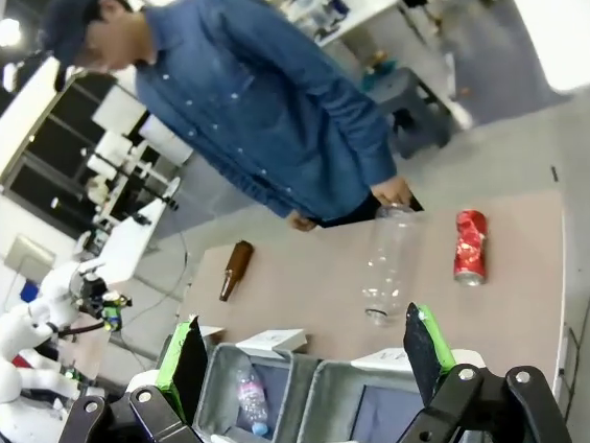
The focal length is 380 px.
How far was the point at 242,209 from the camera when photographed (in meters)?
3.144

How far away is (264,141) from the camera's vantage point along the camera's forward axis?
795 millimetres

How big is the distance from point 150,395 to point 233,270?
1.026m

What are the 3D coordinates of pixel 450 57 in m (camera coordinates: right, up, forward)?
(1.106, 1.166, 2.389)

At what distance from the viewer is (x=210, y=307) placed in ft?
3.851

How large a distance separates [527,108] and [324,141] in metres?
1.578

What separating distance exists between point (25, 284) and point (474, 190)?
560.4cm

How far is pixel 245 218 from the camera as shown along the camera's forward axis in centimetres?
301.9

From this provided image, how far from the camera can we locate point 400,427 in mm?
540

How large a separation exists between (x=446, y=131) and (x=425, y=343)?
215.9 cm

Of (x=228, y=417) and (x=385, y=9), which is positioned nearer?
(x=228, y=417)

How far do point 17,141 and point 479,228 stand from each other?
20.057ft

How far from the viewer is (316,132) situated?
81.5 centimetres

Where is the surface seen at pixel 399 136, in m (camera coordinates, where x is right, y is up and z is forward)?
(0.634, 0.518, 2.220)

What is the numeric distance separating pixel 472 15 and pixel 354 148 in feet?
8.495

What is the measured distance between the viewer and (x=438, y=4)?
9.556ft

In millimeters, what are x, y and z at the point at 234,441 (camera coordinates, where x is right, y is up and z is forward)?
(-128, -468, 712)

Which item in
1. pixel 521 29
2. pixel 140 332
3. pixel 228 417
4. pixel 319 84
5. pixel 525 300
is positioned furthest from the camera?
pixel 140 332

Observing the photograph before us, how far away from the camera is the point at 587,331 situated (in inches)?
41.92

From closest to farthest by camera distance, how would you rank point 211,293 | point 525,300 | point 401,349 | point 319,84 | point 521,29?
point 525,300, point 401,349, point 319,84, point 211,293, point 521,29

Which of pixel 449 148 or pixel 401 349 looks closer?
pixel 401 349

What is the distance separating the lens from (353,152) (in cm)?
86.7
